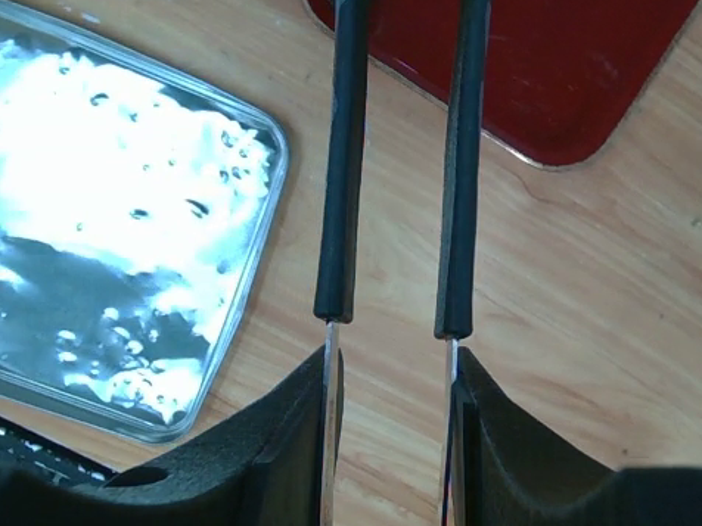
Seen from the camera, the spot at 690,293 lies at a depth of 0.326 metres.
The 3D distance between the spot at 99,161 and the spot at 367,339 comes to 0.162 metres.
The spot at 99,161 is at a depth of 0.328 metres.
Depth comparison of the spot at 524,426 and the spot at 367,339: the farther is the spot at 367,339.
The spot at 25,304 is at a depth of 0.345 metres.
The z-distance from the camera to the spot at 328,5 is 0.304 metres.
